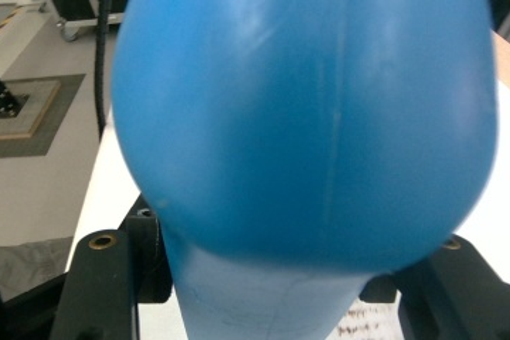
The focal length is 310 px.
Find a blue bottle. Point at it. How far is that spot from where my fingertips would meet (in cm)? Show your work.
Where the fingertips would meet: pixel (249, 187), depth ≈ 11.2 cm
Blue bottle: pixel (308, 128), depth ≈ 4.3 cm
Ahead = object depth − fingertip depth = 4.3 − 11.2 = -6.9 cm
Right of the fingertips ≈ 0.3 cm
Down from the fingertips ≈ -1.2 cm
Straight-line distance = √(ahead² + right² + down²) = √((-6.9)² + 0.3² + (-1.2)²) = 7.0 cm
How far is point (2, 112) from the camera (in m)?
1.472
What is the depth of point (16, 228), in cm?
107.9
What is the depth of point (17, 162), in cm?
128.8
